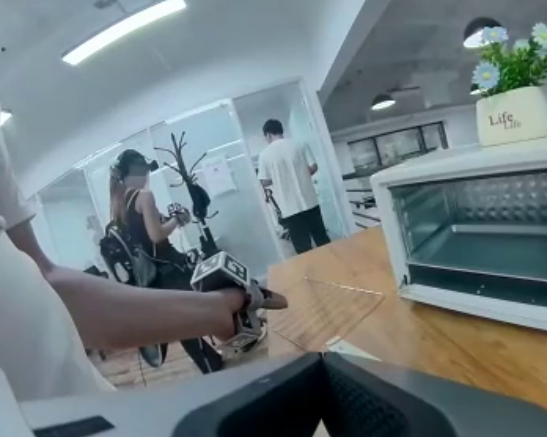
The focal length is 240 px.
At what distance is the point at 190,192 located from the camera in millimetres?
1866

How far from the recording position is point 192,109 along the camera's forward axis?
281.7cm

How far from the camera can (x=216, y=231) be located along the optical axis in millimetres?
3026

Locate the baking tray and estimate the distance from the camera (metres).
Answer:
(506, 249), 0.303 metres

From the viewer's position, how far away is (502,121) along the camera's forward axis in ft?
0.772

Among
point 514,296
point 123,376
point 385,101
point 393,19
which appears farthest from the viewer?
point 385,101

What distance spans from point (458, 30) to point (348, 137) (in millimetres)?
2884

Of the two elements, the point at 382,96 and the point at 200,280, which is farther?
the point at 382,96

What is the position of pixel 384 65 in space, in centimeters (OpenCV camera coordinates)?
(191.9, -292.2, 368.4)

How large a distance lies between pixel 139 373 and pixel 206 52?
3628 mm

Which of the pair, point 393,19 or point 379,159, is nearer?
point 393,19

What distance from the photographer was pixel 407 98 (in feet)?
13.861

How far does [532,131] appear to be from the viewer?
20.0 cm

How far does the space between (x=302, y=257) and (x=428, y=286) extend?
1.960 ft

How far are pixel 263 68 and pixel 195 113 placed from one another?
3.287 ft

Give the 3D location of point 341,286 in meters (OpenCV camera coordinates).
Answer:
(0.179, 0.184, 0.594)

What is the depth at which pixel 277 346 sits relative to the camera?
46.1 centimetres

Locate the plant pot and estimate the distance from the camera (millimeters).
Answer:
(513, 120), 219 millimeters

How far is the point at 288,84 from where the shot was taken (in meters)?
2.822
